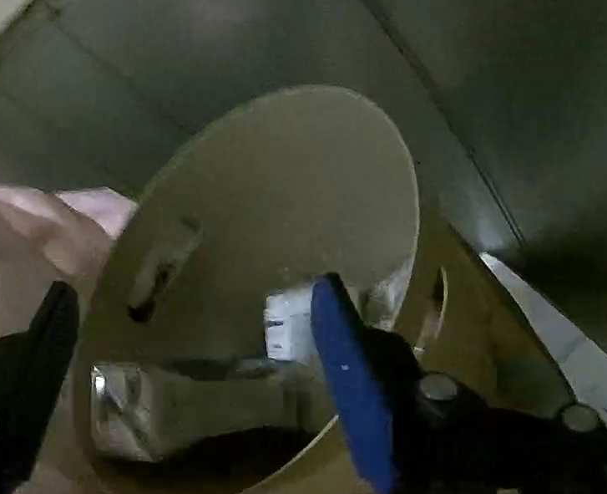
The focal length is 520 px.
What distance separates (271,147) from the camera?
0.291 m

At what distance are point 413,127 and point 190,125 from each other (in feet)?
1.010

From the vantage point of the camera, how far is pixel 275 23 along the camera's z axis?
15.60 inches

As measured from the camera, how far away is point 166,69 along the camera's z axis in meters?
0.527

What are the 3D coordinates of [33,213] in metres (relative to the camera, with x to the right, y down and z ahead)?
(-0.265, -0.028, 0.459)

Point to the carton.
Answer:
(190, 399)

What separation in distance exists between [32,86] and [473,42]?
67.5cm

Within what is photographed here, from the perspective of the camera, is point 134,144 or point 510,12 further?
point 134,144

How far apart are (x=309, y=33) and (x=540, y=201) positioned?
0.293 metres

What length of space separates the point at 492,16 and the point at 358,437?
31.4cm

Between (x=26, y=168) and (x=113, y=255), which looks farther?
(x=26, y=168)

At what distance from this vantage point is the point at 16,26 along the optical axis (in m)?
0.551

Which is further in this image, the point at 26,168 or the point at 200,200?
the point at 26,168

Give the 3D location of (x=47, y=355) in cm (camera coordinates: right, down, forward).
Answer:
(-4.9, 2.3, 9.1)

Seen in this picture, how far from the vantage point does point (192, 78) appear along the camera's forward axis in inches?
20.69

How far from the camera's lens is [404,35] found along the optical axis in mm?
358

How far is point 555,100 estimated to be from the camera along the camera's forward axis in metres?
0.361

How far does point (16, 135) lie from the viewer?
81.7 centimetres
